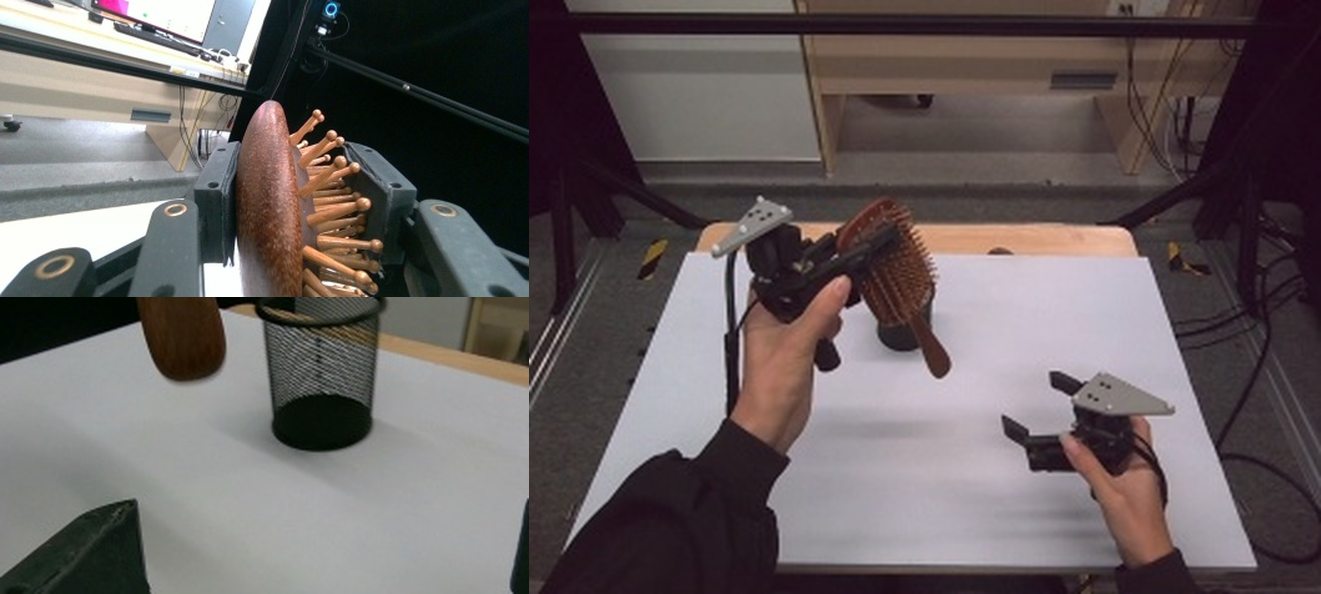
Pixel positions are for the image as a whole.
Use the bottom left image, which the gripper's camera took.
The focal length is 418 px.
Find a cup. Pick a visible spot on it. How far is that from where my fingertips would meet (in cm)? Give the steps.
Where the fingertips would meet: pixel (325, 514), depth ~ 11.2 cm
Cup: pixel (322, 366), depth ~ 27.4 cm
Forward = object depth - fingertip depth = 27.4 - 11.2 = 16.2 cm
Right of the fingertips ~ 1.1 cm
Down from the fingertips ~ -8.7 cm
Distance = sqrt(forward**2 + right**2 + down**2) = sqrt(16.2**2 + 1.1**2 + (-8.7)**2) = 18.4 cm
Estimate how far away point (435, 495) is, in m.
0.270
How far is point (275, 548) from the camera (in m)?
0.242
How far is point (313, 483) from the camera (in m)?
0.287
